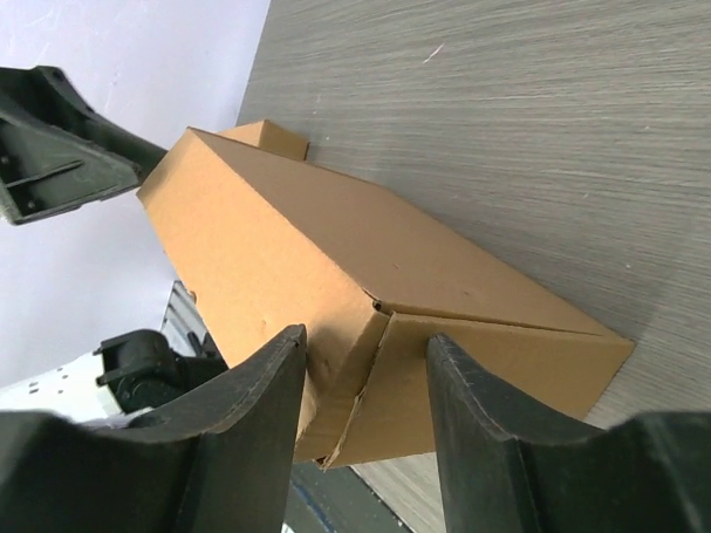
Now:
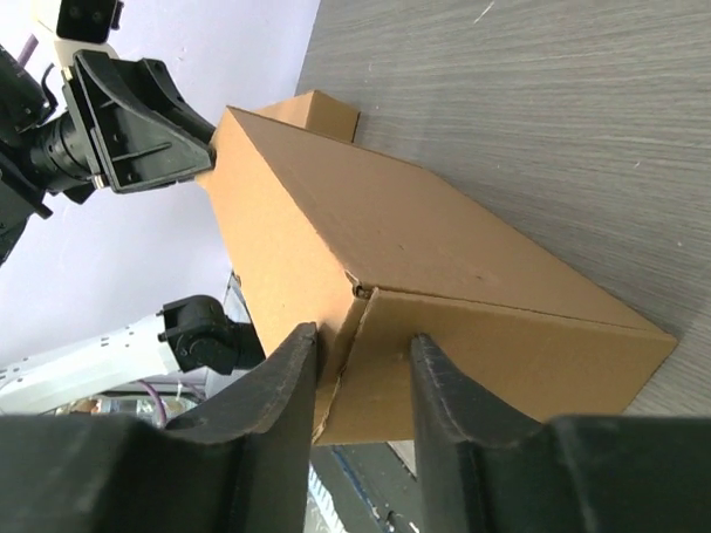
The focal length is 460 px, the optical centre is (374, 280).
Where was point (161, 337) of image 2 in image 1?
[99, 381]
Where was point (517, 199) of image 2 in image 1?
[475, 227]
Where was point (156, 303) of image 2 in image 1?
[83, 341]
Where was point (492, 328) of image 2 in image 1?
[493, 349]
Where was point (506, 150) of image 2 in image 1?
[462, 181]
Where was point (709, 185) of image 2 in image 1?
[649, 214]
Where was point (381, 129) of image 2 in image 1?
[332, 159]
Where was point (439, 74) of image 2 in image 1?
[391, 108]
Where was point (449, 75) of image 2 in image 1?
[401, 110]
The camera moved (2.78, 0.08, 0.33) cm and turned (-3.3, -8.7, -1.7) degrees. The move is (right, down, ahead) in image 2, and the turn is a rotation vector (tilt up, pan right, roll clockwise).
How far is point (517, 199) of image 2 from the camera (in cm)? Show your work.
Match in image 1: (475, 227)
Lens distortion: small
Corrected for the turn = (475, 227) rotated by (3.3, 8.7, 1.7) degrees = (555, 201)
Parallax in x = 555 - 517 = 38 px
Pixels from centre = 555 - 374 = 181 px
Depth = (focal length · move right - pixels from centre · move ahead) / parallax = (460 · 2.78 - 181 · 0.33) / 38 = (1278.8 - 59.73) / 38 = 1219.07 / 38 = 32.1 cm
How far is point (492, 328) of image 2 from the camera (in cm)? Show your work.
Match in image 1: (493, 349)
Lens distortion: small
Corrected for the turn = (493, 349) rotated by (3.3, 8.7, 1.7) degrees = (568, 330)
Parallax in x = 568 - 492 = 76 px
Pixels from centre = 568 - 374 = 194 px
Depth = (focal length · move right - pixels from centre · move ahead) / parallax = (460 · 2.78 - 194 · 0.33) / 76 = (1278.8 - 64.02) / 76 = 1214.78 / 76 = 16.0 cm
